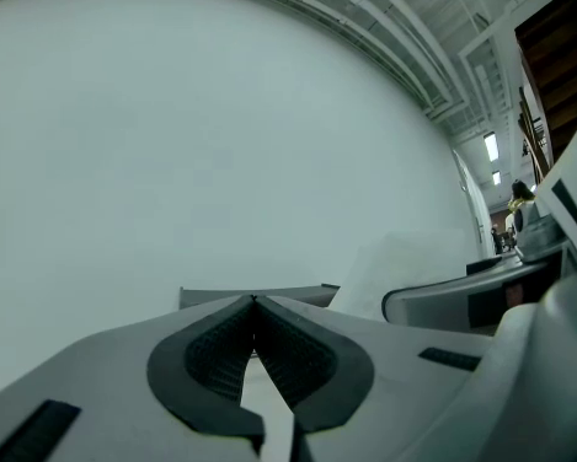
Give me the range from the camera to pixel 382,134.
Depth: 32.1 inches.
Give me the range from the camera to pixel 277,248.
Depth: 15.7 inches.
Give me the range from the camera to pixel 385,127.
Depth: 34.2 inches.
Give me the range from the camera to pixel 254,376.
Depth: 12.5 inches.
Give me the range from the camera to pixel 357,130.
Depth: 27.0 inches.
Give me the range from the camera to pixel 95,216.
Depth: 8.6 inches.
